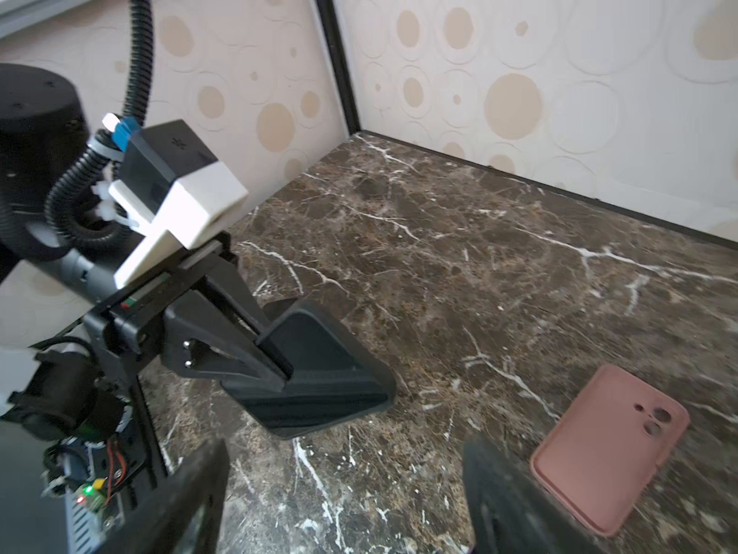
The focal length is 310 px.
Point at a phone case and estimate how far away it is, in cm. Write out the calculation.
Pixel: (598, 458)
Endpoints: (565, 506), (651, 386)
Size in pixels = sqrt((651 - 565)^2 + (506 - 386)^2) = 148 px
Actual size: about 15.2 cm
Depth = focal length * actual size / size in pixels = 310 * 15.2 / 148 = 31.8 cm
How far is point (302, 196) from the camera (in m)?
0.727
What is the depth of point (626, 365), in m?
0.347
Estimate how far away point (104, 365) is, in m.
0.182
